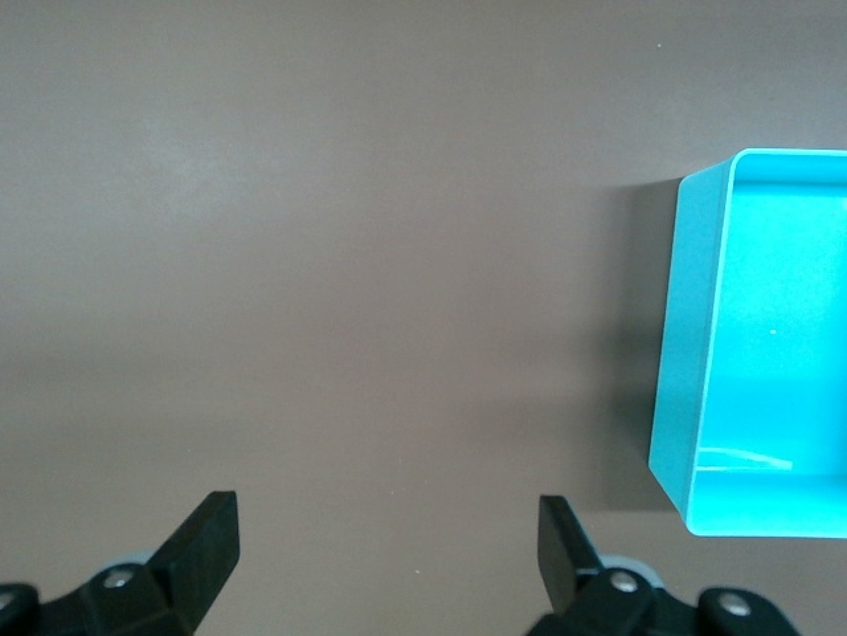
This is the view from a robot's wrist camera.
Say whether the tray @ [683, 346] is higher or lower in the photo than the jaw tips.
higher
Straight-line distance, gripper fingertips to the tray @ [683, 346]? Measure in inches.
15.4 inches
